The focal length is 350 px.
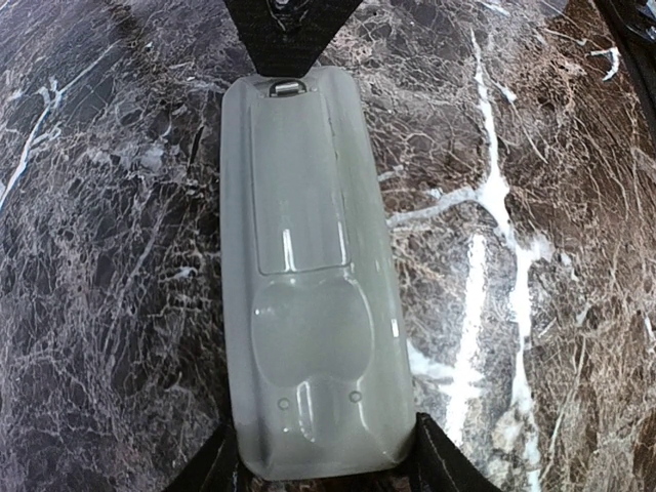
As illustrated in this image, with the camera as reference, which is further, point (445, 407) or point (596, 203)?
point (596, 203)

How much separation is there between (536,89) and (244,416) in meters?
0.18

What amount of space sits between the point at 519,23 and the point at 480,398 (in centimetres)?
19.9

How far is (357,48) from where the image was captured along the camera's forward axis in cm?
14.2

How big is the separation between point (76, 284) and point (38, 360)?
0.118 ft

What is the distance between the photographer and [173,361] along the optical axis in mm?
103

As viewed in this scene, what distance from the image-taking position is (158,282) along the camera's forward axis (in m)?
0.11

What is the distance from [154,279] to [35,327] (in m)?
0.06

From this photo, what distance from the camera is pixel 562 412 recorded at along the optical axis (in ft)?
0.31

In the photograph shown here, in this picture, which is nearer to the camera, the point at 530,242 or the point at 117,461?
the point at 117,461

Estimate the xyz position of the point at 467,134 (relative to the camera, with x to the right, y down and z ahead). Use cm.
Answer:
(5.9, -4.5, 12.7)

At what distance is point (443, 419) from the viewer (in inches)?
3.79

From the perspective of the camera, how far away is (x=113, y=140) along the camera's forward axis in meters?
0.13

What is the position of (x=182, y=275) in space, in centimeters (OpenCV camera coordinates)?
(-4.6, 0.9, 11.2)

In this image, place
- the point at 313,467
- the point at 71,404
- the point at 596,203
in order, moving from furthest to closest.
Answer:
1. the point at 596,203
2. the point at 71,404
3. the point at 313,467

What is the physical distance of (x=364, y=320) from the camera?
0.09 meters

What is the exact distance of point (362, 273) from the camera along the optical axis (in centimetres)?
8.9

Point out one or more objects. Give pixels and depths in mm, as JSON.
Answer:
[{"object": "remote control", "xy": [308, 278], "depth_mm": 88}]
